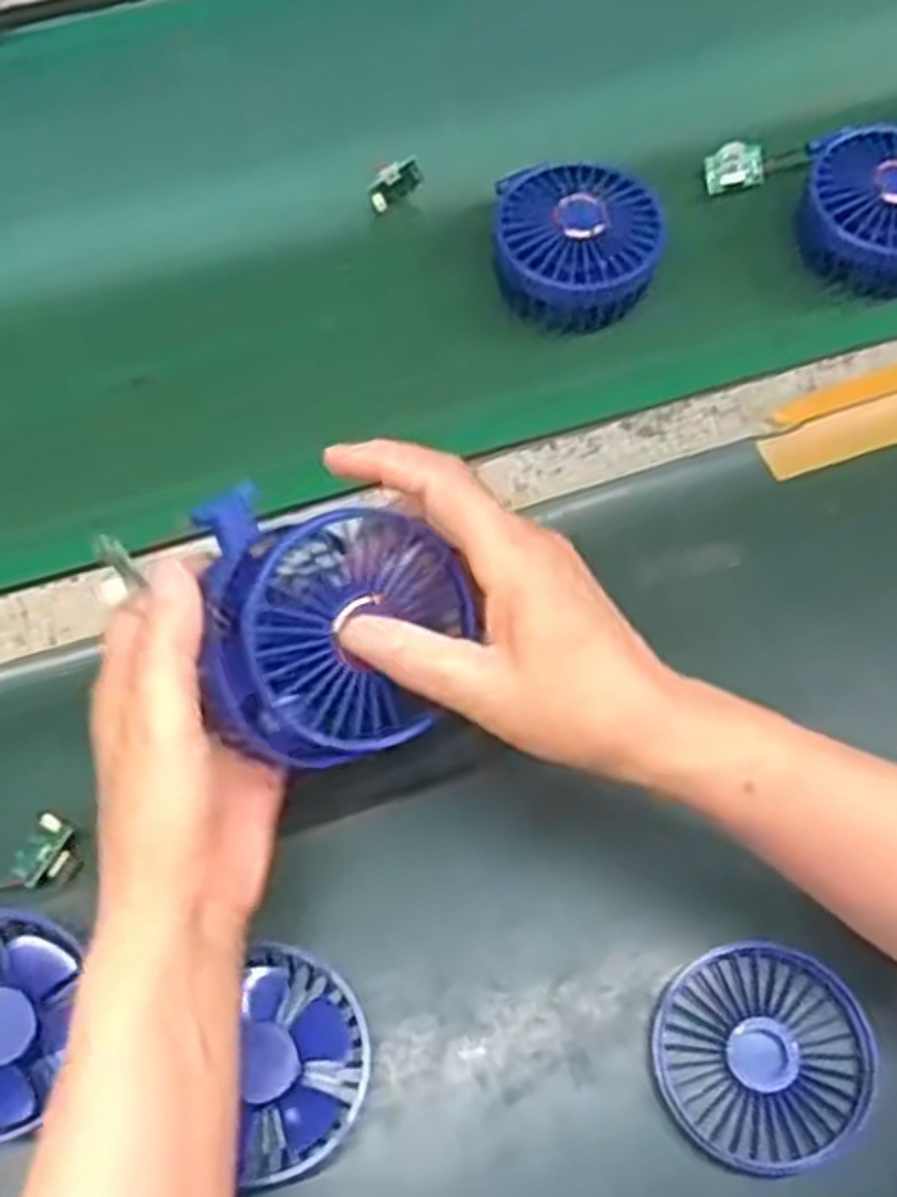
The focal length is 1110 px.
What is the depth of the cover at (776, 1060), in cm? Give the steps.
Edge pixels: (762, 941), (763, 1180)
Physical size ≈ 9.9 cm
Size in the image = √((763 − 762)² + (1180 − 941)²) = 239 px
Distance = focal length × physical size ÷ size in the image = 1110 × 9.9 ÷ 239 = 46.0 cm
